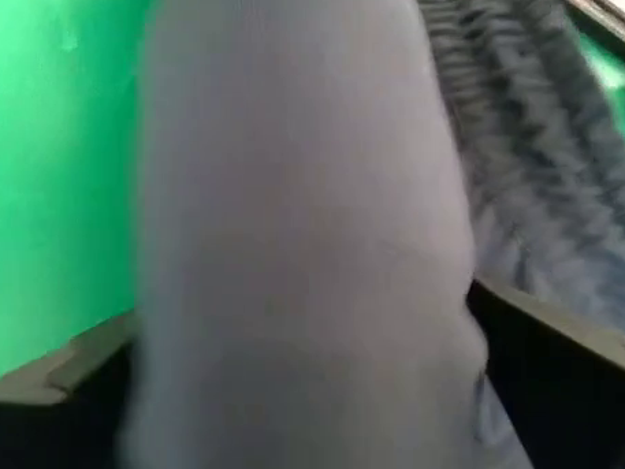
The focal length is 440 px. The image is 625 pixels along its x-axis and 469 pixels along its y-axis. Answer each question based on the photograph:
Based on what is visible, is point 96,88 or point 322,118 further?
point 96,88

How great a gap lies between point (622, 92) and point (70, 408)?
49.6 centimetres

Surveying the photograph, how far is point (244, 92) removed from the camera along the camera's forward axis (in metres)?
0.085

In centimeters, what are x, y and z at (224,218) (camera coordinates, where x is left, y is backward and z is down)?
(1.6, -7.8, -0.3)

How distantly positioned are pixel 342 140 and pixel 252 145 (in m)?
0.017

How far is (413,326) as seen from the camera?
0.081 meters

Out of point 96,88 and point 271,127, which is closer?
point 271,127

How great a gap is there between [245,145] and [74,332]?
0.249 ft

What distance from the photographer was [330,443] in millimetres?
70

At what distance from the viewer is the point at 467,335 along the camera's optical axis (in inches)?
3.50

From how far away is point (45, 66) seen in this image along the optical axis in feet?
0.472

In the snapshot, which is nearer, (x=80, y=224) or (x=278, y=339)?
(x=278, y=339)

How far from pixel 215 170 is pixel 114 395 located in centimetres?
4.2

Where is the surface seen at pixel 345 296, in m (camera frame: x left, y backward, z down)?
(-0.006, -0.077, 0.011)

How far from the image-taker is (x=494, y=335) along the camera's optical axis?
0.097 meters

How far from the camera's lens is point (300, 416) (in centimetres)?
7.0

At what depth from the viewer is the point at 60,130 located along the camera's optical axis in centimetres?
13.8

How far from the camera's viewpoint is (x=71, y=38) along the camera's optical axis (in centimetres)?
15.3

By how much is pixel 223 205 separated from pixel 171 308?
0.79 inches

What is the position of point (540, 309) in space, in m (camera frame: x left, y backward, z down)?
(-0.044, -0.089, 0.015)

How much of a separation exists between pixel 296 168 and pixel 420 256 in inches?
1.15
